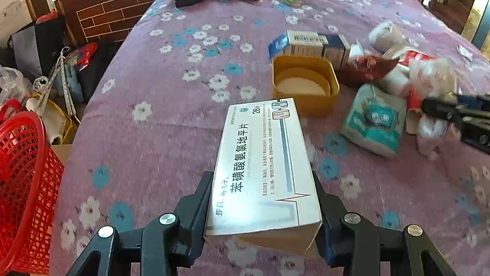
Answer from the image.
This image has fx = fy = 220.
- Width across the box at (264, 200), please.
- Maybe 4.8 cm.
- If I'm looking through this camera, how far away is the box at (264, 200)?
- About 8.9 cm.
